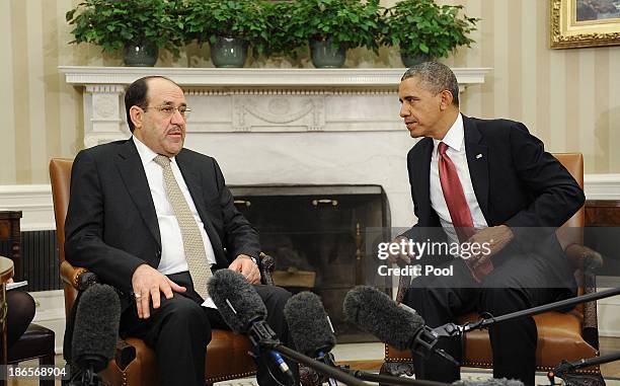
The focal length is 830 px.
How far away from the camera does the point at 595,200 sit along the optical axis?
4617 mm

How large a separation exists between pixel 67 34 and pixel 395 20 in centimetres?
192

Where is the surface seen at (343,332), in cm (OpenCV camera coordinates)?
(20, 84, 500)

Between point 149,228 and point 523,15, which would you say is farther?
point 523,15

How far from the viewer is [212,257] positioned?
312 centimetres

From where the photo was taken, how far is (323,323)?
149 cm

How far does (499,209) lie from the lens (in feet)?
10.1

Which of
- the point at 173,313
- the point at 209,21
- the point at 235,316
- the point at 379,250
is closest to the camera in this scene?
the point at 235,316

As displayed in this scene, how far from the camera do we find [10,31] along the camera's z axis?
15.7 feet

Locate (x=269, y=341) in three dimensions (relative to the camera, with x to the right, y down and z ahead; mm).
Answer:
(-65, 244, 1354)

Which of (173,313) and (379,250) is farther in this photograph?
(379,250)

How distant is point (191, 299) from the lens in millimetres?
2863

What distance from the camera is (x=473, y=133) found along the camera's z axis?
3.16m

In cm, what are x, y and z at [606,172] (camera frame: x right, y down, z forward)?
(186, -13, 519)

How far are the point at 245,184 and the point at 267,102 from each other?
0.51 m

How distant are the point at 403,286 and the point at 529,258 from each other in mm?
483

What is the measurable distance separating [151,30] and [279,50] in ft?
2.50

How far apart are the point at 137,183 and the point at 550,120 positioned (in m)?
3.12

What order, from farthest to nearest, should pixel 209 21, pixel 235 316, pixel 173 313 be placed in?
pixel 209 21 > pixel 173 313 > pixel 235 316

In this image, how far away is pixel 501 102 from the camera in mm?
5293

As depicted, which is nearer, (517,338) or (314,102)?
(517,338)

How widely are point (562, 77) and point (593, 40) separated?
291 millimetres

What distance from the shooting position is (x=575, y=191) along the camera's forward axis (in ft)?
9.95
